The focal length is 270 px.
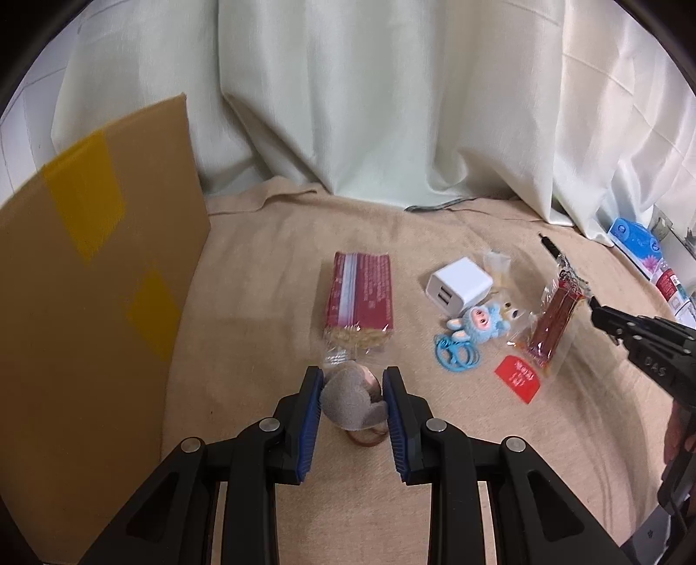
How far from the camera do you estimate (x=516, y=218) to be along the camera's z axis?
320 mm

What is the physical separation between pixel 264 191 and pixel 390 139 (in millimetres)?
168

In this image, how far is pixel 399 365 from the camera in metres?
0.18

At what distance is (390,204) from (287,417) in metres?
0.28

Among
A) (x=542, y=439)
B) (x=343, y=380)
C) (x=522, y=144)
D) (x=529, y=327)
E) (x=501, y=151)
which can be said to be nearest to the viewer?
(x=343, y=380)

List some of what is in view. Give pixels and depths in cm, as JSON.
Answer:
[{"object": "tan cloth", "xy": [261, 295], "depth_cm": 21.3}, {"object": "small grey plush", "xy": [348, 398], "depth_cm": 10.1}]

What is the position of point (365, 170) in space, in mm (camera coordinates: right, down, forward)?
(16, -167, 308)

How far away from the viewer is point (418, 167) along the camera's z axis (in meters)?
0.33

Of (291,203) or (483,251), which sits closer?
(483,251)

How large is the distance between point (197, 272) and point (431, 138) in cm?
32.5

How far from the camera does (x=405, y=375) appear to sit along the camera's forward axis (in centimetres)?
17.6

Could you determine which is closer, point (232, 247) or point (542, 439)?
point (542, 439)

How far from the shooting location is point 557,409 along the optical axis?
153mm

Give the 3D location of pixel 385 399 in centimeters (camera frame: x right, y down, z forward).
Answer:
(1.4, 4.0, 10.5)

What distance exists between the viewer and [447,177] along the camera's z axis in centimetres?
33.0

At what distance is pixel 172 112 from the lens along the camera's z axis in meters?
0.14

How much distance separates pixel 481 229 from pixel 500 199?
11.7cm

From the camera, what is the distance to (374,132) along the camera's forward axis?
10.78 inches
